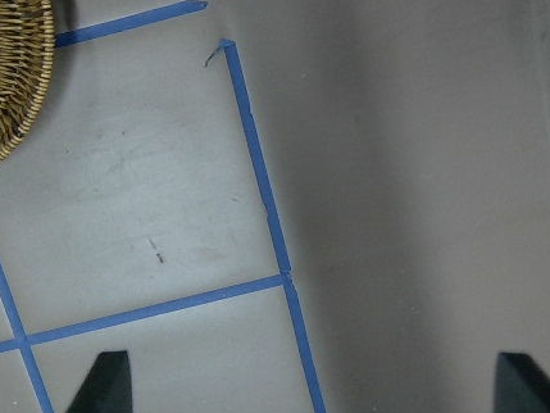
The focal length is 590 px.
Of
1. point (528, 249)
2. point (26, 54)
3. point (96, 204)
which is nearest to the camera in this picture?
point (26, 54)

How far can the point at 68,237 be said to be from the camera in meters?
0.486

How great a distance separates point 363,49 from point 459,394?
31.4 cm

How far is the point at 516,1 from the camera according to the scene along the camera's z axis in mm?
461

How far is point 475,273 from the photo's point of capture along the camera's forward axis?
51.4 centimetres

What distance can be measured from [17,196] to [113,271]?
0.099m

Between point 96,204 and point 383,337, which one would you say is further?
point 383,337

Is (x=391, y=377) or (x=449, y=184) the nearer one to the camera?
(x=449, y=184)

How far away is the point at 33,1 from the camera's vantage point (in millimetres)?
418

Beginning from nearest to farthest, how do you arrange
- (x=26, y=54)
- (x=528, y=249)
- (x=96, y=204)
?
(x=26, y=54)
(x=96, y=204)
(x=528, y=249)

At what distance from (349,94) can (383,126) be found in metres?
0.039

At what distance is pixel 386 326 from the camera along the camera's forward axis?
1.710 ft

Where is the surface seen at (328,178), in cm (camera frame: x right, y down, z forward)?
(4.4, -2.3, 48.6)

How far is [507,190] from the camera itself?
1.634 feet

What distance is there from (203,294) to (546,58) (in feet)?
1.110

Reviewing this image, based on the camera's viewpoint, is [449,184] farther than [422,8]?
Yes

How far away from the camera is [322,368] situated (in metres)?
0.528

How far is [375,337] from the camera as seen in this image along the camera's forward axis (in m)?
0.523

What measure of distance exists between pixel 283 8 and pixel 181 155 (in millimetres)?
141

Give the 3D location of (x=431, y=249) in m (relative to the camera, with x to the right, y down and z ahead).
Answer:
(0.131, 0.036, 0.506)

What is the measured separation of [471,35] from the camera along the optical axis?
0.466m

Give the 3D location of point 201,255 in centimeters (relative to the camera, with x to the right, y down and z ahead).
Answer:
(-6.1, 4.1, 49.6)

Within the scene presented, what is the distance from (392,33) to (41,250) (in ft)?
1.096
